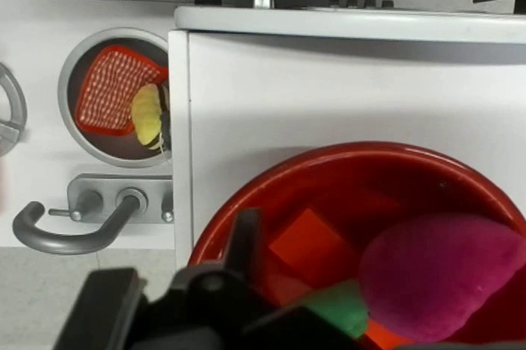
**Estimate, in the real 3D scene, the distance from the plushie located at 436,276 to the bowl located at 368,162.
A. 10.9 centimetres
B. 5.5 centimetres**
B

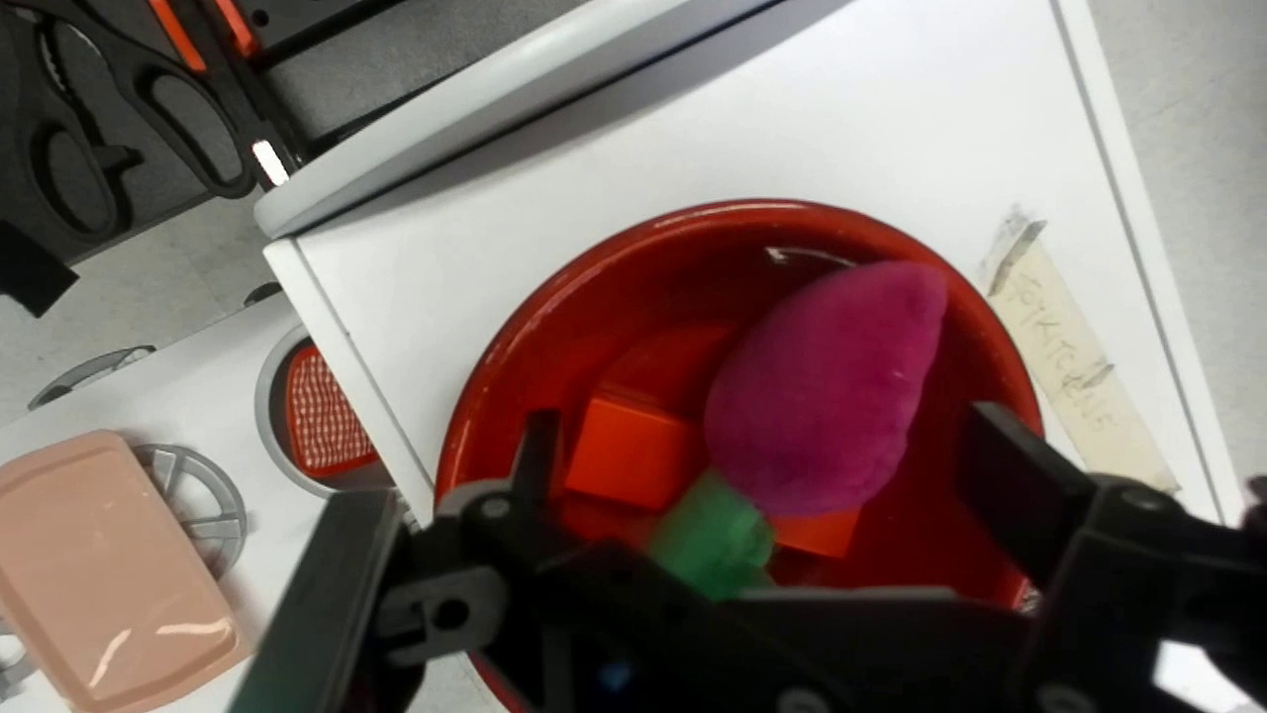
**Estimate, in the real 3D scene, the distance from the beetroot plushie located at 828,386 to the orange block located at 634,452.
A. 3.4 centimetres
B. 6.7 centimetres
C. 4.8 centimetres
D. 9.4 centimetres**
B

